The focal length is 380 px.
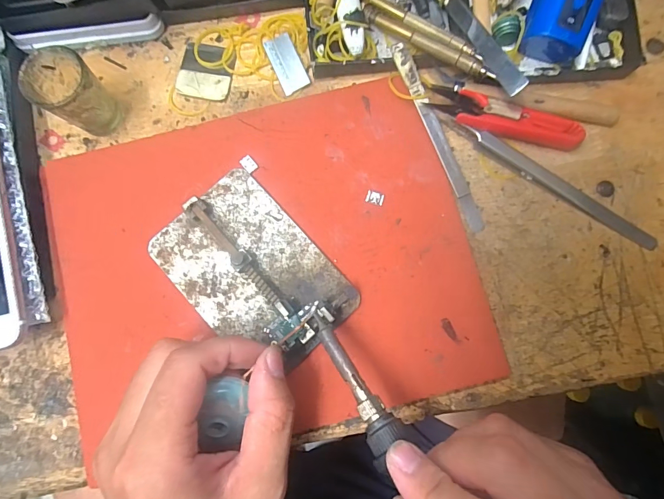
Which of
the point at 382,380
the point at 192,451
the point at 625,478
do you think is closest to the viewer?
the point at 192,451

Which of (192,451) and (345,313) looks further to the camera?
(345,313)

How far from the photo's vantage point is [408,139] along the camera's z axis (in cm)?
24.8

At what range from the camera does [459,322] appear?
9.20 inches

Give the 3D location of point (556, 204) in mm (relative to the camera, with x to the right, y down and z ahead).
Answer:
(145, -29, 247)

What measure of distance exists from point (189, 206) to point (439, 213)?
0.507 feet

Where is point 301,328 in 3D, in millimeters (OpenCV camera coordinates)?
(-17, 45, 218)

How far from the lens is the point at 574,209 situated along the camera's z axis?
24.7 cm

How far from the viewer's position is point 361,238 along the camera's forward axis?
9.53 inches

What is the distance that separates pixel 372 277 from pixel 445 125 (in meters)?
0.112

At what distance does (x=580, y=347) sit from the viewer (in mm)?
235

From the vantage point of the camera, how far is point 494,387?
233 mm

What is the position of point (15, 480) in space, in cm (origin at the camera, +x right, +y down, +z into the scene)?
(-18.8, 13.7, 22.7)

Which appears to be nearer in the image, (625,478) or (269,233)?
(269,233)

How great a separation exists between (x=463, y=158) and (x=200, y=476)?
0.230 m

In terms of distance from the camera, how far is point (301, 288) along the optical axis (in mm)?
234

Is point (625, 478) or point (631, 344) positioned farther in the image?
point (625, 478)

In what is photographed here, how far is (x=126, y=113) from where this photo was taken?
258 mm

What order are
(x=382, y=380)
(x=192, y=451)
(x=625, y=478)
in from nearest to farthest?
1. (x=192, y=451)
2. (x=382, y=380)
3. (x=625, y=478)

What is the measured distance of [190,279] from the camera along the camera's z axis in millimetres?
236

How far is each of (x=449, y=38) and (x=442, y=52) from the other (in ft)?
0.034

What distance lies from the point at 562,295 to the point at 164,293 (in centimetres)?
24.8

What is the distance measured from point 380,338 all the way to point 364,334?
0.033ft
